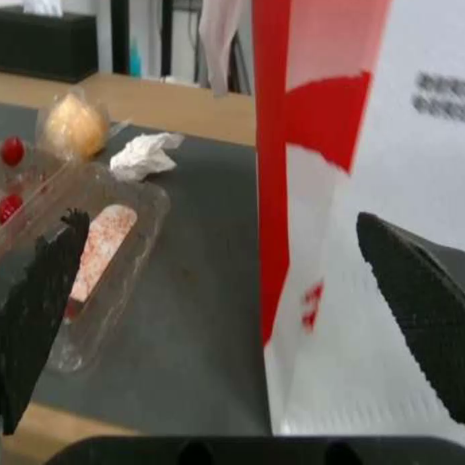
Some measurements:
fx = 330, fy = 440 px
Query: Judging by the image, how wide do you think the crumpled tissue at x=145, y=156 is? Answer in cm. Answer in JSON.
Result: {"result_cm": 5.2}
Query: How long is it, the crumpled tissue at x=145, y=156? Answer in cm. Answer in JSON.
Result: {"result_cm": 9.9}
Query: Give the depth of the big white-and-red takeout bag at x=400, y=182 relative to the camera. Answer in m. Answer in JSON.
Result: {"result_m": 0.144}
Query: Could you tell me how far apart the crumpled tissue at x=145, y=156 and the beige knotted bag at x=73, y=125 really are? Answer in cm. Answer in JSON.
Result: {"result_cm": 10.2}
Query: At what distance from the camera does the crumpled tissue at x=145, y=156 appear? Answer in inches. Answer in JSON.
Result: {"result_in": 16.0}
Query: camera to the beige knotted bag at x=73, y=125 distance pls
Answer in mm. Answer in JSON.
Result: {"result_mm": 422}
